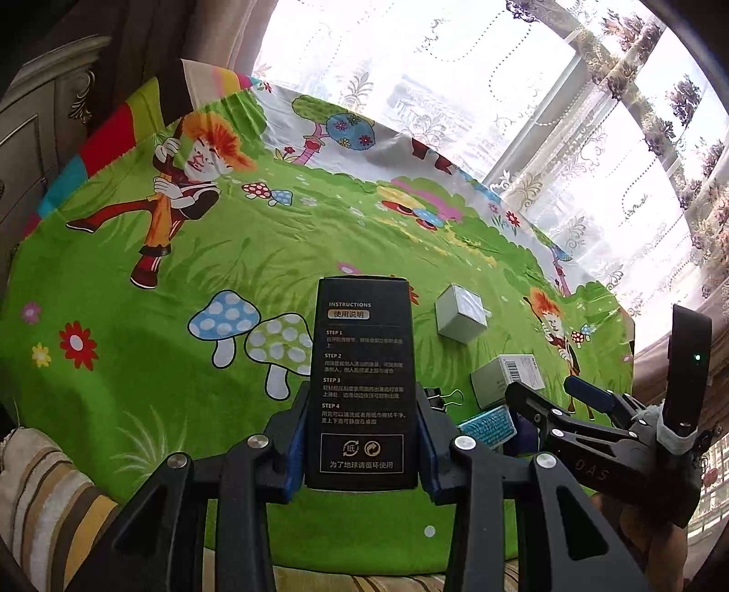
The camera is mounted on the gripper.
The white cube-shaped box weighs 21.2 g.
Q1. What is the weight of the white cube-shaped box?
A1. 21.2 g

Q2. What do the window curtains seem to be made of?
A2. Sheer, lacy fabric

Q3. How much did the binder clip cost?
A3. Can't tell from the photo

Q4. Tell me the distance between the tall black box @ <362, 383> and the surface at <301, 101>.
A4. 54.6 cm

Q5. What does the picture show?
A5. A black gripper holds a dark box with Chinese instructions over a green cartoon-patterned cloth, with small boxes, a binder clip and another robotic gripper nearby, beside a curtained window.

